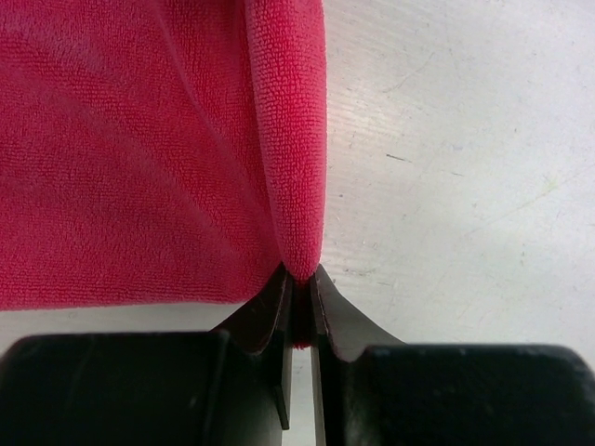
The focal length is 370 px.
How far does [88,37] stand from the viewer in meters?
0.13

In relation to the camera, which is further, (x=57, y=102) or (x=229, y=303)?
(x=229, y=303)

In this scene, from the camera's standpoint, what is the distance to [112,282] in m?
0.15

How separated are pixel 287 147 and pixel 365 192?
0.06m

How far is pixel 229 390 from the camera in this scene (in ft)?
0.14

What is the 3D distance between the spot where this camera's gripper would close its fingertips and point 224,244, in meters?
0.04

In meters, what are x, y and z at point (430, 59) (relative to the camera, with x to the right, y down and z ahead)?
(0.058, -0.078, 0.167)

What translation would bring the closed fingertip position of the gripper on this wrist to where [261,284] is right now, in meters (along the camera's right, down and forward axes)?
(-0.018, 0.007, 0.014)

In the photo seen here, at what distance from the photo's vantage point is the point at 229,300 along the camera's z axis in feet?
0.54

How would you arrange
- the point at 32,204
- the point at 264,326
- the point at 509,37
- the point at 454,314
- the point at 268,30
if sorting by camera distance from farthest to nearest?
the point at 454,314
the point at 509,37
the point at 32,204
the point at 268,30
the point at 264,326

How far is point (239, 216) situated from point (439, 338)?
0.434 feet

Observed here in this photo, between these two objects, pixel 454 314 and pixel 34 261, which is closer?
pixel 34 261

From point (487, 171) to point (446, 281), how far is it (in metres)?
0.06

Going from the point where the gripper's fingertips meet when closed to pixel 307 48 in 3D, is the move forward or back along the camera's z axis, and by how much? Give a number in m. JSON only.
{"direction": "back", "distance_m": 0.019}

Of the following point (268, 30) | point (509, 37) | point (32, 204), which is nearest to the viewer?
point (268, 30)

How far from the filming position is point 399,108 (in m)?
0.17

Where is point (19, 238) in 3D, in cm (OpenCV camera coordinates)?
(-11.3, 0.4, 14.3)

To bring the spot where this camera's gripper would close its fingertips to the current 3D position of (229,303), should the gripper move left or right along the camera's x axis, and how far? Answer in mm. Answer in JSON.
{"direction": "left", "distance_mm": 33}

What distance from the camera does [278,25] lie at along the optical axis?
0.12m

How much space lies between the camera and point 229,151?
14.8cm

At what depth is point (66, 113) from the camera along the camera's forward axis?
0.14 meters

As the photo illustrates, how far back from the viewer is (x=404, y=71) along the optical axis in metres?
0.17

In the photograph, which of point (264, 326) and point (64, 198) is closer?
point (264, 326)

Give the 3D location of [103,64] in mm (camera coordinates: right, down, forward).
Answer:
(-75, -61, 135)

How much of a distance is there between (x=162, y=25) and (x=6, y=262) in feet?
0.36

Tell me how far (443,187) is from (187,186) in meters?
0.12

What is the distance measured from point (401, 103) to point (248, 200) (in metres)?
0.08
